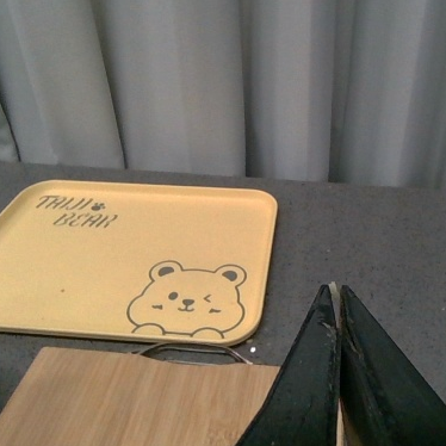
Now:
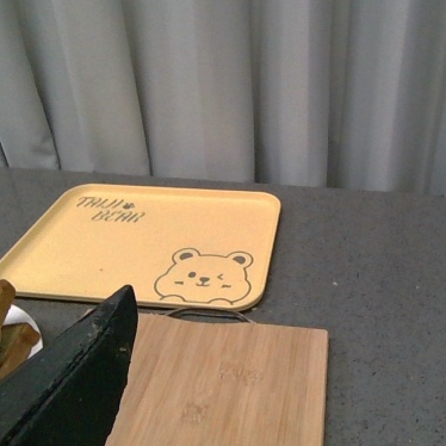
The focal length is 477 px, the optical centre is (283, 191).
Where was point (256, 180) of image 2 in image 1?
[248, 174]
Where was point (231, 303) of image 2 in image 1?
[222, 334]
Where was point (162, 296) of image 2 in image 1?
[137, 325]
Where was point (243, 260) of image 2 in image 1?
[235, 276]
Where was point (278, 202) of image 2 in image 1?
[274, 201]
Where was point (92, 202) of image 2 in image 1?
[55, 202]
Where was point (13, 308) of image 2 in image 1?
out of view
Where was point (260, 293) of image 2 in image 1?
[256, 321]
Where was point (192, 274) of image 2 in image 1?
[173, 296]
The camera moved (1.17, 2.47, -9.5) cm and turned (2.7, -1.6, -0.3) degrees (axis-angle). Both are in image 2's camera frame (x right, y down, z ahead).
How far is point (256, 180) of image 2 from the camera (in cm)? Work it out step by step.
In image 1: (248, 174)
Lens distortion: small
Without the rotation = (248, 174) rotated by (-2.7, 1.6, 0.3) degrees = (261, 196)
Shift in y = 196 − 180 = 16 px
Pixels from centre = 196 − 191 = 5 px
Depth = (focal length × move down − pixels from centre × move ahead) / shift = (477 × 2.47 − 5 × (-9.5)) / 16 = (1178.19 − (-47.5)) / 16 = 1225.69 / 16 = 76.6 cm
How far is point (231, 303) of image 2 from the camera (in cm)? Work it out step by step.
In image 1: (222, 334)
Lens distortion: small
Without the rotation = (222, 334) rotated by (-2.7, 1.6, 0.3) degrees = (234, 358)
Shift in y = 358 − 303 = 55 px
Pixels from centre = 358 − 191 = 167 px
Depth = (focal length × move down − pixels from centre × move ahead) / shift = (477 × 2.47 − 167 × (-9.5)) / 55 = (1178.19 − (-1586.5)) / 55 = 2764.69 / 55 = 50.3 cm
